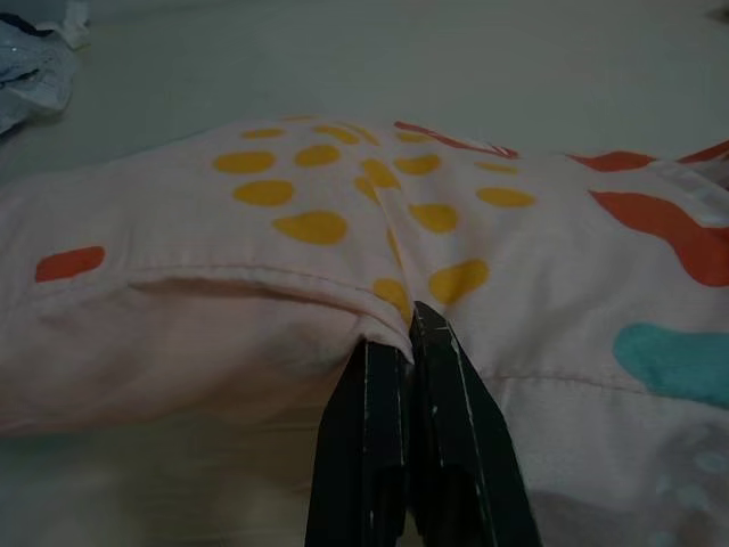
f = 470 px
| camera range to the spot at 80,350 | 10 centimeters. |
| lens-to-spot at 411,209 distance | 14 centimeters. |
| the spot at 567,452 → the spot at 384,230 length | 6 centimeters. |
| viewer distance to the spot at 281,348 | 9 centimeters. |
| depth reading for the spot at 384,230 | 11 centimeters. |
